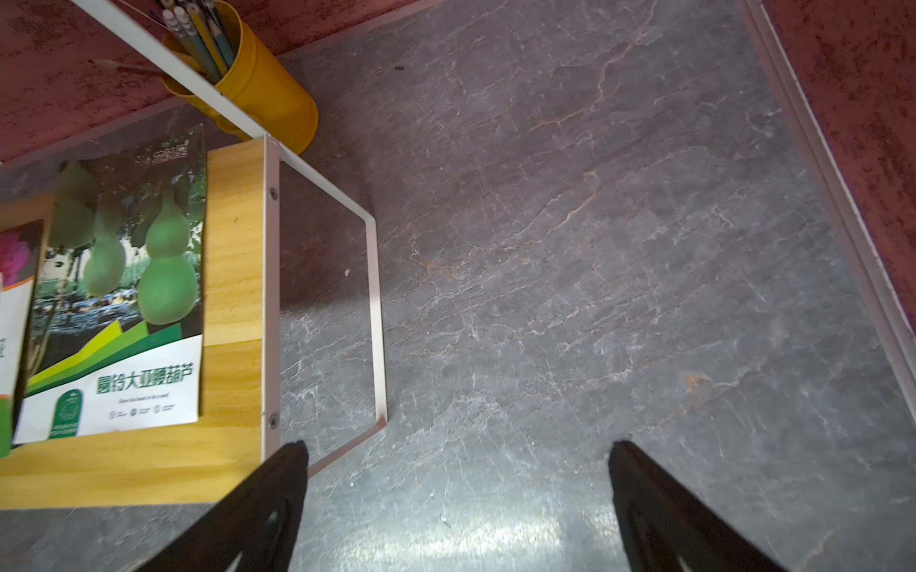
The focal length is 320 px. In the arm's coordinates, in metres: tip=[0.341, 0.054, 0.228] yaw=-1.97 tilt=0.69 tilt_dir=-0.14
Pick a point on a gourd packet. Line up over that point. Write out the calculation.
Gourd packet: pixel (118, 297)
Going straight down, the gripper lands at: (500, 385)
Error right in the picture ≈ -0.226 m
Error up in the picture ≈ 0.058 m
Picture right, in the arm's axes = (cos(yaw), sin(yaw)) = (cos(-1.97), sin(-1.97)) = (-0.389, -0.921)
Picture up, in the arm's axes = (-sin(yaw), cos(yaw)) = (0.921, -0.389)
Move = error right × picture right + error up × picture up = -0.226 × (-0.389, -0.921) + 0.058 × (0.921, -0.389) = (0.141, 0.186) m
Target = tip + move = (0.341, 0.054) + (0.141, 0.186) = (0.482, 0.240) m
Length of the move = √(0.141² + 0.186²) = 0.233 m
Lined up before the move (within 0.02 m)? 0.233 ≥ 0.02, so no
